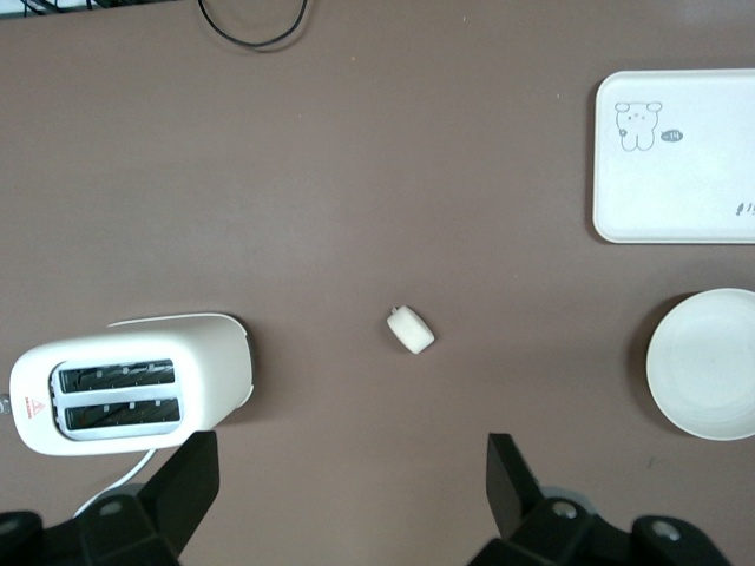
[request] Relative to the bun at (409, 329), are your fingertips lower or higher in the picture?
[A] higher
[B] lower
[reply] B
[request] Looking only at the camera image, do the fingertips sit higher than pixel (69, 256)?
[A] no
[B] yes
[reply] A
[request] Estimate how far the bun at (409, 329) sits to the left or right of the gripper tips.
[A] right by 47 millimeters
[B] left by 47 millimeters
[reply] A
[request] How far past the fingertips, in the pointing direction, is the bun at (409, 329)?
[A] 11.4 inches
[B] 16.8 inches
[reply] B
